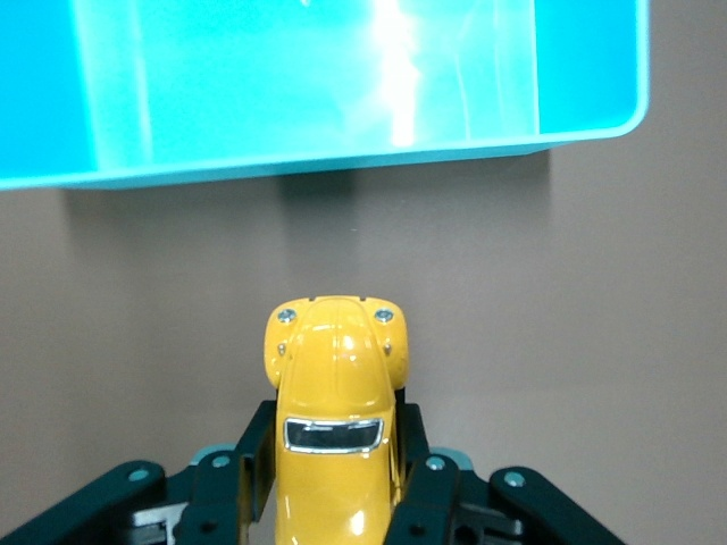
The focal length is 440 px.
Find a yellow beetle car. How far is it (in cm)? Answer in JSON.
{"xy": [336, 351], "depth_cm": 13.4}
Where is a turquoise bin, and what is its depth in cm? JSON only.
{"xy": [127, 93], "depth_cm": 29.2}
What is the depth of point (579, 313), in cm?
30.6
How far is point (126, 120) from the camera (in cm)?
29.4
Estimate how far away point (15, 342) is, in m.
0.31
